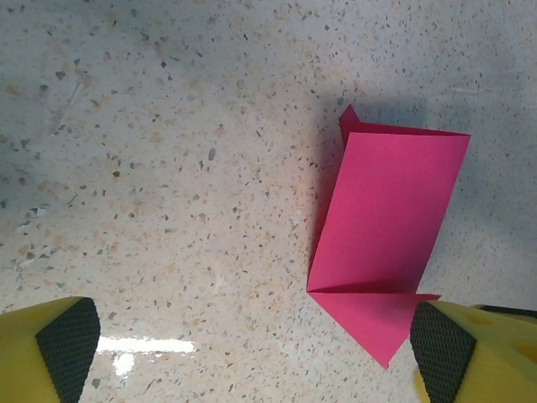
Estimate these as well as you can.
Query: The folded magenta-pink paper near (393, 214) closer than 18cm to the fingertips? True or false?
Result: True.
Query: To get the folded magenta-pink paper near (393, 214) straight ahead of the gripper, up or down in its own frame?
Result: Down.
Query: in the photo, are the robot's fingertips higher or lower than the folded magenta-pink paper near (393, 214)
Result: Lower.
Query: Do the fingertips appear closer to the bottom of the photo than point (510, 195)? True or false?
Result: True.
